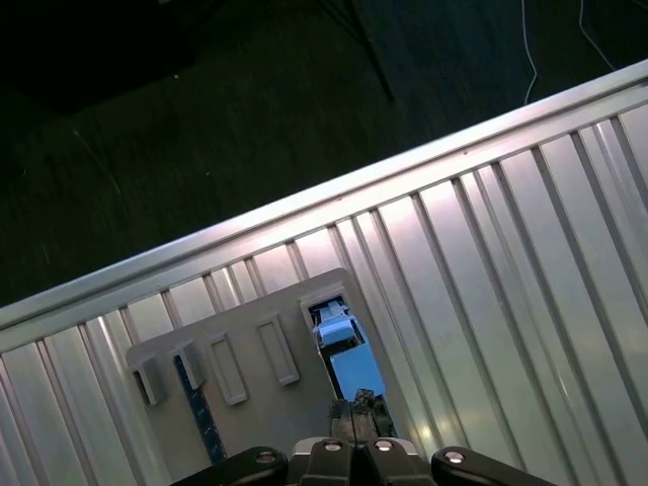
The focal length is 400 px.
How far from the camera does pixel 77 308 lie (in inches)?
13.75

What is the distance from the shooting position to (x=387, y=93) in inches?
45.40

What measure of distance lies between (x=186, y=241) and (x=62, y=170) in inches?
40.00

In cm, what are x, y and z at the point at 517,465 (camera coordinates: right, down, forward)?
(17.4, 19.5, 35.5)

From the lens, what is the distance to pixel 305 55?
1152 mm

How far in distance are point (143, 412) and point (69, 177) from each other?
1.024m

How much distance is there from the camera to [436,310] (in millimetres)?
356

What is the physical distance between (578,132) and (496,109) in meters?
0.882

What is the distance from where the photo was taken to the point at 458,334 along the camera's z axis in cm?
35.6

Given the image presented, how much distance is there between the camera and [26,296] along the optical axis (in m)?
1.120

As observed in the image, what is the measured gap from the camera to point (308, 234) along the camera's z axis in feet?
1.169

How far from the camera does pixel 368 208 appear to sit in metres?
0.358

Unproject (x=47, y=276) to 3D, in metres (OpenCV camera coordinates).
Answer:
(-0.782, 0.083, 1.119)

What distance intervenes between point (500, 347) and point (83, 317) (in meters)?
0.370

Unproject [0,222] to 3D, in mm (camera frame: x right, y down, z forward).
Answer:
(-917, -72, 1121)

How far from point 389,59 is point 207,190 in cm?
65.1

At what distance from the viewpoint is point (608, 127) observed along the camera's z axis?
0.363 metres

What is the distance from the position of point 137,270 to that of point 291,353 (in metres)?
0.153

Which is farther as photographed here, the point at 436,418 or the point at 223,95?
the point at 223,95

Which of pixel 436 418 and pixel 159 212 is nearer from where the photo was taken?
pixel 436 418

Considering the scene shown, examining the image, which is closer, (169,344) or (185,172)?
(169,344)
